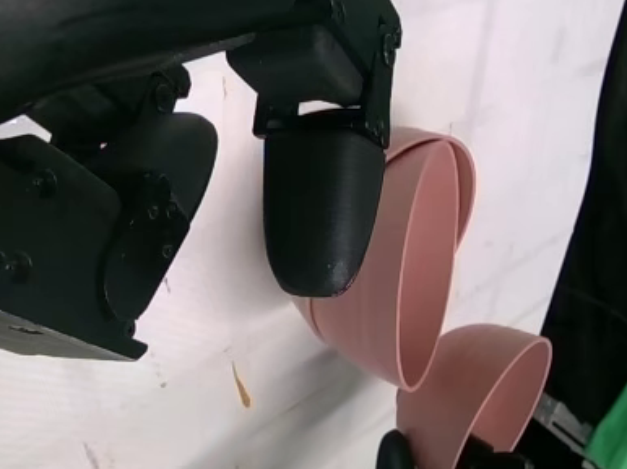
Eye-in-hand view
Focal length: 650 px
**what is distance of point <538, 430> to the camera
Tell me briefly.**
The range from the camera to point <538, 430> is 140.6 centimeters.

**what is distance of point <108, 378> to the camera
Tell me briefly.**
The range from the camera to point <108, 378> is 31.8 centimeters.

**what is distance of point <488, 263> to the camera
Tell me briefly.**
The range from the camera to point <488, 263> is 55.7 centimeters.

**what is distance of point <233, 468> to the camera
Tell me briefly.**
The range from the camera to point <233, 468> is 44.1 centimeters.

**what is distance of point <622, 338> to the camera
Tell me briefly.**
The range from the camera to point <622, 338> is 101.9 centimeters.

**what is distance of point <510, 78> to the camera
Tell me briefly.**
The range from the camera to point <510, 78> is 43.2 centimeters.

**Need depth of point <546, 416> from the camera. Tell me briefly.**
The estimated depth of point <546, 416> from the camera is 119.9 centimeters.

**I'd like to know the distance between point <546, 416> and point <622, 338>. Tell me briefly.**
As the crow flies, point <546, 416> to point <622, 338> is 25.3 centimeters.

